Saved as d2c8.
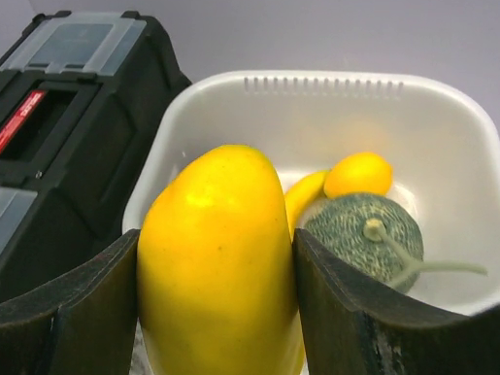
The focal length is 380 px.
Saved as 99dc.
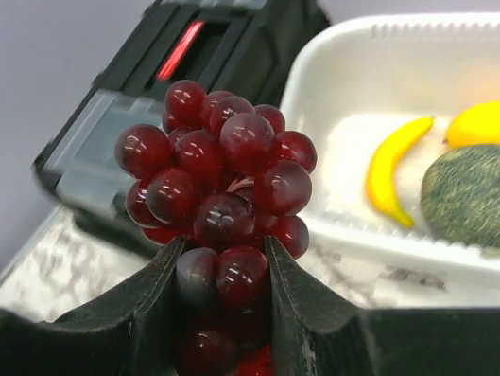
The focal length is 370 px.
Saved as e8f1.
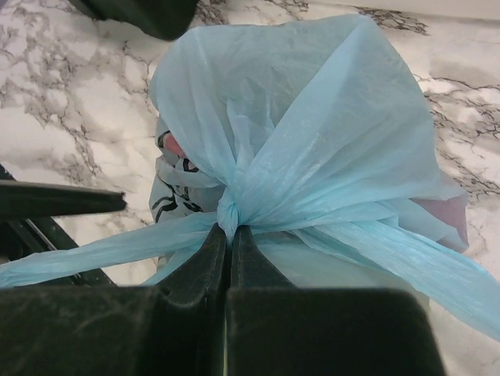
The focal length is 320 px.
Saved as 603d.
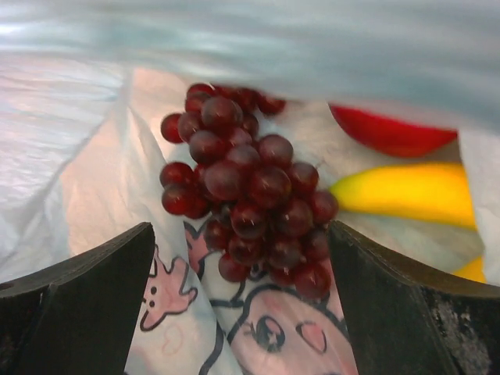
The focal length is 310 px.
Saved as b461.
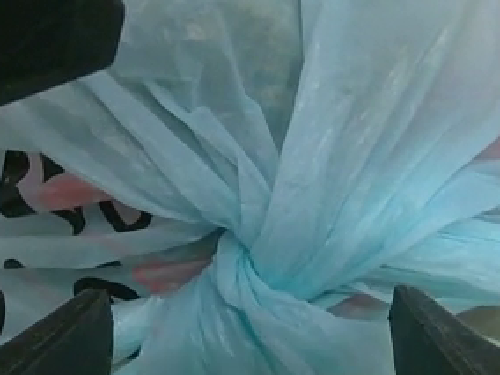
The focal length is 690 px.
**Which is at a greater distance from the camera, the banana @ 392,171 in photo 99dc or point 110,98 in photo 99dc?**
banana @ 392,171 in photo 99dc

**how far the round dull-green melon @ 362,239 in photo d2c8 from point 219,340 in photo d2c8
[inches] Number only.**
10.6

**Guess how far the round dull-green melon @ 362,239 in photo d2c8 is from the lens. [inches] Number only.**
13.9

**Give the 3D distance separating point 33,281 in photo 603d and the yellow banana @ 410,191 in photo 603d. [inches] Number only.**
6.3

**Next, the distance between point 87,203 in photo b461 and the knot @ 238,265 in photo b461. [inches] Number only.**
1.6

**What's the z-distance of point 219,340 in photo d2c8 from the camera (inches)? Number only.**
4.3

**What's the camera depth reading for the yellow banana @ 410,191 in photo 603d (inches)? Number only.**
6.1

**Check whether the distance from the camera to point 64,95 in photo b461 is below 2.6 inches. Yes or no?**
No

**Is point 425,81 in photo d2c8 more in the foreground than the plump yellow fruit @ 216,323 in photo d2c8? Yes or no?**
No

